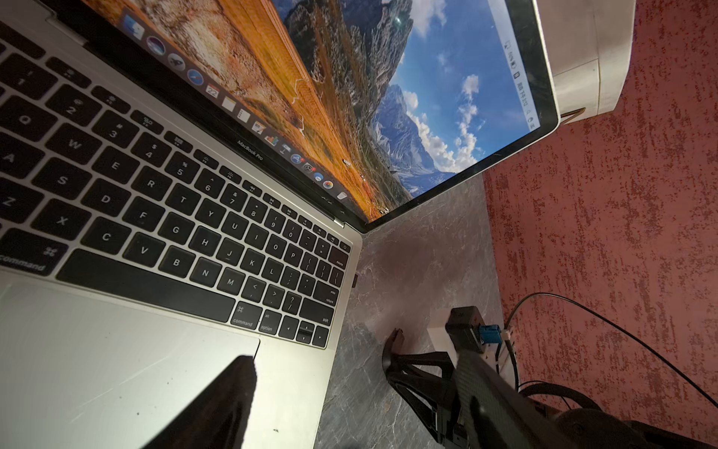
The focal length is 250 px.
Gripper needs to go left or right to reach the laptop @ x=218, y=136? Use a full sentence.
To line up with the laptop @ x=218, y=136, the gripper must shift left.

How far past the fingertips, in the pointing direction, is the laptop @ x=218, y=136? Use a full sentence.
Looking down the gripper's axis, the fingertips are behind the laptop @ x=218, y=136 by 0.143 m.

